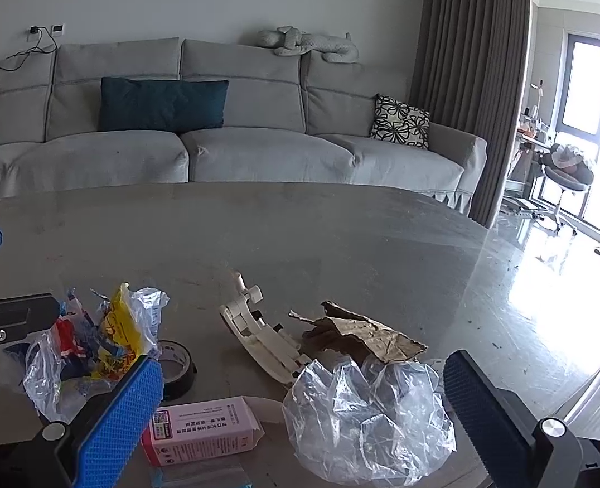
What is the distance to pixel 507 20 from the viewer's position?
148.8cm

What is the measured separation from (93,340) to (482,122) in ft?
7.437

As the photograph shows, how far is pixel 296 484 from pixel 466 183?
194.5 centimetres

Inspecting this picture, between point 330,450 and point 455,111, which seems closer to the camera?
point 330,450

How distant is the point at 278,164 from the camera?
1335mm

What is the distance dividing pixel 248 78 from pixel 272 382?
179.0 centimetres

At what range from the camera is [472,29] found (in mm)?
1753

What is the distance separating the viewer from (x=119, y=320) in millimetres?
186

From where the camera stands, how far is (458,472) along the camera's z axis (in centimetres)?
17.5

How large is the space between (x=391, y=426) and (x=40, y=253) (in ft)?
1.451

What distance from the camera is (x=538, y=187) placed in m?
3.003

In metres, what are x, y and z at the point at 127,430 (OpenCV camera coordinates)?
(-0.048, 0.050, 0.075)

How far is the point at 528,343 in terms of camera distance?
1.030 ft

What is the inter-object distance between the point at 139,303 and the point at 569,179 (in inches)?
127.87

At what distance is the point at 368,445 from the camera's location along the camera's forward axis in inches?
6.24

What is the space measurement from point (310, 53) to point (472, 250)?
5.563 ft

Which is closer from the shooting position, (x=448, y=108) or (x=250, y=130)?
(x=250, y=130)

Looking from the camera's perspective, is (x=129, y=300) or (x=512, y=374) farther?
(x=512, y=374)

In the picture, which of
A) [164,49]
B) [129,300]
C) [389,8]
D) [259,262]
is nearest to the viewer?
[129,300]

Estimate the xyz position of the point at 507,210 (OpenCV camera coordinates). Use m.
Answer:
(1.805, -0.319, 2.608)

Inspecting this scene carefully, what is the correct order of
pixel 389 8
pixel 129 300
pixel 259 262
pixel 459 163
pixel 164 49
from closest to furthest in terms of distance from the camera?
pixel 129 300 < pixel 259 262 < pixel 164 49 < pixel 459 163 < pixel 389 8

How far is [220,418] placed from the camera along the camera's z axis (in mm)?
182

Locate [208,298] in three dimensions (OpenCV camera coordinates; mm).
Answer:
(-90, 52, 327)
